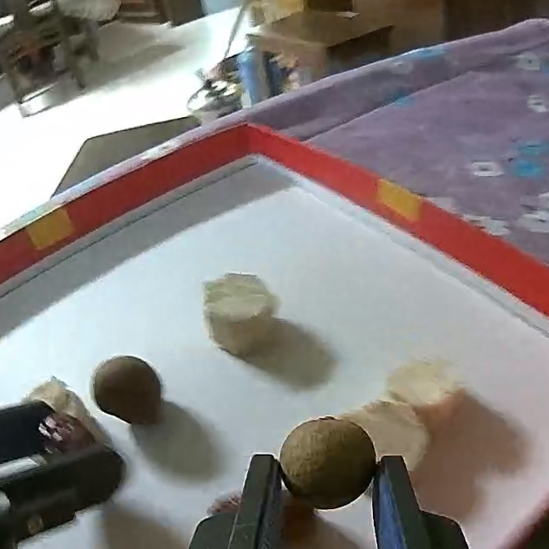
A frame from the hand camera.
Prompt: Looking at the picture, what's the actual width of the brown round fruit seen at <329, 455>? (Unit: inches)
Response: 0.8 in.

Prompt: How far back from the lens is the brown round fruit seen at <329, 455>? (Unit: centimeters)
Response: 11.5 cm.

